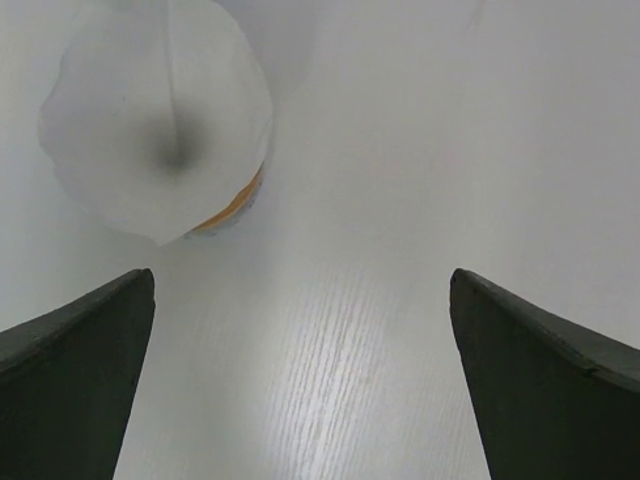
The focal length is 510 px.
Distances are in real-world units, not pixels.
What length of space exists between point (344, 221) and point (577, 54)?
0.25m

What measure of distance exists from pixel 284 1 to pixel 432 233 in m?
0.22

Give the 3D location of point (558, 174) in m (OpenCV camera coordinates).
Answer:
(0.200, -0.055, 0.432)

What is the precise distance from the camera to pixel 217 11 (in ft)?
0.73

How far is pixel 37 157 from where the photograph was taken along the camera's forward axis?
0.38 m

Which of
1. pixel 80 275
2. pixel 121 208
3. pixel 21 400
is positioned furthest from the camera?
pixel 80 275

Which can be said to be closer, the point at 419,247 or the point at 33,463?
the point at 33,463

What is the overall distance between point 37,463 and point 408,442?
364 mm

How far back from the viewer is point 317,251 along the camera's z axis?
1.326ft

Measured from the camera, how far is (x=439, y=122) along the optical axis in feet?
1.38

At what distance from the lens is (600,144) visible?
438 millimetres

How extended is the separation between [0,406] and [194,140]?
0.22 m

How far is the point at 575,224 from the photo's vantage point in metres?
0.43

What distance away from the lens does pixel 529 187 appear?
16.85 inches

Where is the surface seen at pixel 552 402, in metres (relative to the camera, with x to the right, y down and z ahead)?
(0.040, 0.028, 0.091)

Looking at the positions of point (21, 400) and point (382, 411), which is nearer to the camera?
point (21, 400)

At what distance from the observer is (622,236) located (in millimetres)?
437

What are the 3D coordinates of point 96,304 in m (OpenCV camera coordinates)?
(-0.049, 0.014, 0.111)

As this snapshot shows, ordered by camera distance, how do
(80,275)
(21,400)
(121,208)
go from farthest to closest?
(80,275) → (121,208) → (21,400)

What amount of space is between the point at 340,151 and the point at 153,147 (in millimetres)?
177

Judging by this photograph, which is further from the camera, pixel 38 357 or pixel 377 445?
pixel 377 445

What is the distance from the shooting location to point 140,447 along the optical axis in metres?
0.38

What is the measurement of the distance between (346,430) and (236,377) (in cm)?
9.5
